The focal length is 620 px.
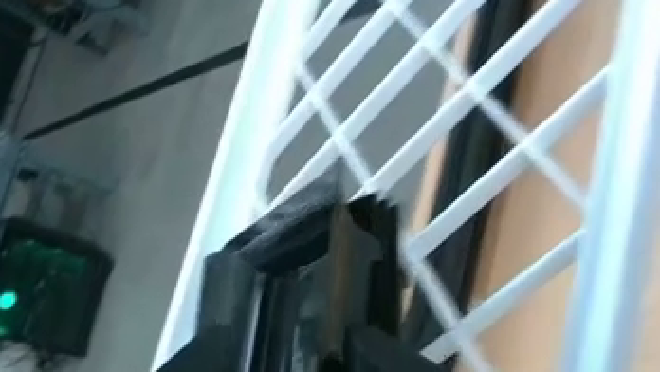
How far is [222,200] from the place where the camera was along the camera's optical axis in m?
0.21

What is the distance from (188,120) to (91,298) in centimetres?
91.0

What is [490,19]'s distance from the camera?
1.157 feet

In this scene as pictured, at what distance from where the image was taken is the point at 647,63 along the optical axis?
0.12 metres

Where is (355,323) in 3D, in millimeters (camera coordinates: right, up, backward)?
(5, -25, -113)

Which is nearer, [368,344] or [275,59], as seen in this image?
[368,344]

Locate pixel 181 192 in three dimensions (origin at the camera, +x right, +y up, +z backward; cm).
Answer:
(-60.0, -2.6, -243.1)

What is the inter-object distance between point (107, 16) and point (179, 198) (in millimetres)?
1530

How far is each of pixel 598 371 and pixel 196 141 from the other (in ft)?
8.12

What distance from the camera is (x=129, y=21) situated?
333.5cm

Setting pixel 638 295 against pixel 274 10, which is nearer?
pixel 638 295

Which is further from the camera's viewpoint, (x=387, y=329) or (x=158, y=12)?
(x=158, y=12)

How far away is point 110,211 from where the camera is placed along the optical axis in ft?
9.41

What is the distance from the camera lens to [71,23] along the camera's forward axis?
11.857 feet

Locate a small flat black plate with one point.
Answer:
(293, 357)

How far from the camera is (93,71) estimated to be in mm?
3765

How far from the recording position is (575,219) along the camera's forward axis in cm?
28.3

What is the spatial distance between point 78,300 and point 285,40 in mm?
2672
